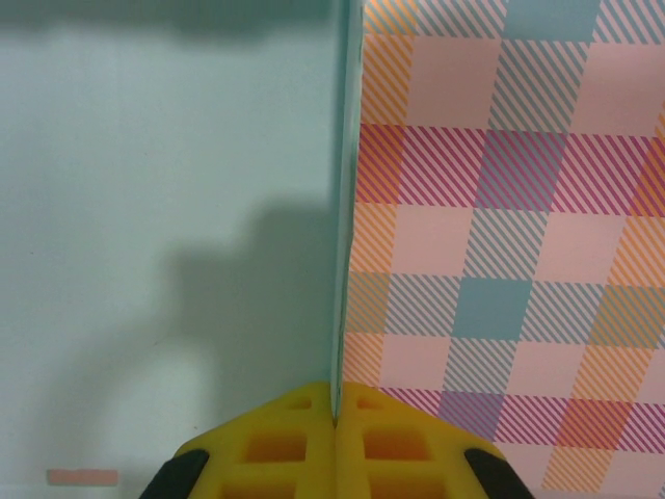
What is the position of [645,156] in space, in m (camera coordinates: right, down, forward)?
(0.349, -0.104, 0.444)

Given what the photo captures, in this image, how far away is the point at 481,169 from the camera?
17.91 inches

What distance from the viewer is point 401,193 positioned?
0.467 meters

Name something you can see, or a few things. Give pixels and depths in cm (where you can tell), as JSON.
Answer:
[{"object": "paper box", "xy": [156, 208]}, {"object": "plaid wall", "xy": [499, 208], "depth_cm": 47.0}]

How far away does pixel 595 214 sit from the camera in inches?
18.47

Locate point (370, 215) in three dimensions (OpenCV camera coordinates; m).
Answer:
(0.050, -0.041, 0.477)

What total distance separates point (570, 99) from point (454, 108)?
12.2 cm

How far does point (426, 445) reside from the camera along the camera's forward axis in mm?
66

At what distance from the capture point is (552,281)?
0.501 metres

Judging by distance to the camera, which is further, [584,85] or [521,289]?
[521,289]

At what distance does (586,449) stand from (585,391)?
107 mm

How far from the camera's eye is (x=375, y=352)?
21.52 inches

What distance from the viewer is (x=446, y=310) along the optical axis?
0.520m

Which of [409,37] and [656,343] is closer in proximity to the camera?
[409,37]

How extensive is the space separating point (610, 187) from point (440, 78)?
233mm

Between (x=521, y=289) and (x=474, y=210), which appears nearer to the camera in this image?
(x=474, y=210)

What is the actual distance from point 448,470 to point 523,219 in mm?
472

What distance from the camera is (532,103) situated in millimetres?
428
